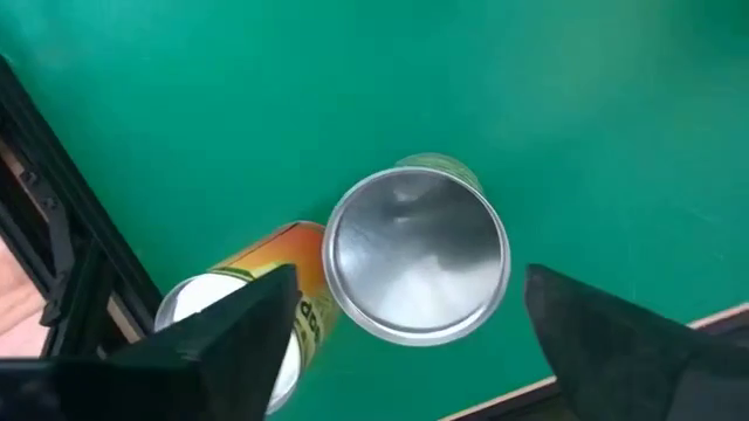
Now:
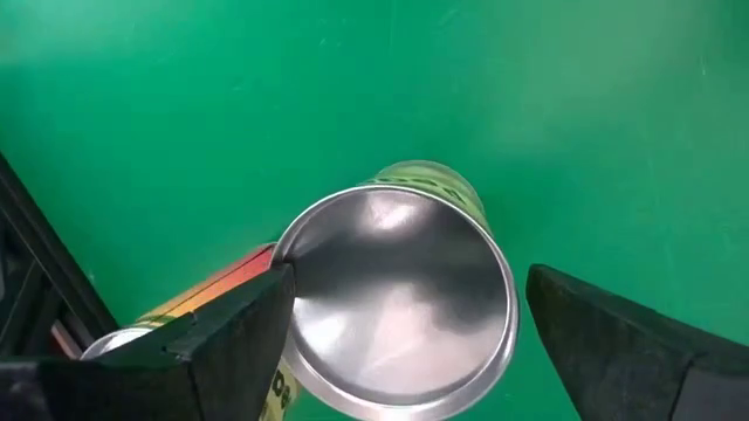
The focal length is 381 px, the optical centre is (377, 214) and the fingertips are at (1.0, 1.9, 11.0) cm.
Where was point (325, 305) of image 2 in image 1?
[364, 259]
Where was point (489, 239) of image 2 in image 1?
[490, 207]
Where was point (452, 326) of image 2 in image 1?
[460, 271]
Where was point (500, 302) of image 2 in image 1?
[495, 250]
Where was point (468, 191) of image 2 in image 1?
[473, 177]
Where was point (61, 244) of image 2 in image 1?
[113, 226]
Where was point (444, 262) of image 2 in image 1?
[455, 225]
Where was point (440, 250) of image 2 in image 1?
[452, 216]
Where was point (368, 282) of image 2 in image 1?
[396, 241]
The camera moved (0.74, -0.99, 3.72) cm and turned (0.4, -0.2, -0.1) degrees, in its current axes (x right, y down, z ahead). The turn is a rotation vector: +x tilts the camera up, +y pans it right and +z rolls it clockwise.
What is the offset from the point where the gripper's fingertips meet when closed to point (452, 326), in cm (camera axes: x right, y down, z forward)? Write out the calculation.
Match in image 1: (460, 271)
Lens distortion: small
With the camera's turn undone = (460, 271) rotated by (-0.4, 0.2, 0.1) degrees = (461, 274)
Shift in y = 274 − 326 = -52 px
Pixels from centre = 274 − 214 = 60 px
Depth = (focal length × move down − pixels from centre × move ahead) / shift = (381 × (-0.99) − 60 × 3.72) / (-52) = (-377.19 − 223.2) / (-52) = -600.39 / (-52) = 11.5 cm
Right of the camera = (x − centre x) × depth / focal length = (452 − 377) × 11.5 / 381 = 2.3 cm
Down from the camera = (y − centre y) × depth / focal length = (326 − 214) × 11.5 / 381 = 3.4 cm
From the fingertips = (right, down, depth) − fingertips = (2.3, 3.4, 11.5) − (1.0, 1.9, 11.0) = (1.3, 1.5, 0.5) cm
Is that point where the fingertips would close? maybe
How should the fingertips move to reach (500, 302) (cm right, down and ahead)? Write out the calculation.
Match in image 1: (495, 250)
Lens distortion: small
With the camera's turn undone = (495, 250) rotated by (-0.4, 0.2, 0.1) degrees = (496, 253)
Shift in y = 253 − 302 = -49 px
Pixels from centre = 253 − 214 = 39 px
Depth = (focal length × move down − pixels from centre × move ahead) / shift = (381 × (-0.99) − 39 × 3.72) / (-49) = (-377.19 − 145.08) / (-49) = -522.27 / (-49) = 10.7 cm
Right of the camera = (x − centre x) × depth / focal length = (500 − 377) × 10.7 / 381 = 3.5 cm
Down from the camera = (y − centre y) × depth / focal length = (302 − 214) × 10.7 / 381 = 2.5 cm
From the fingertips = (right, down, depth) − fingertips = (3.5, 2.5, 10.7) − (1.0, 1.9, 11.0) = (2.5, 0.6, -0.3) cm
Is that point where the fingertips would close? maybe
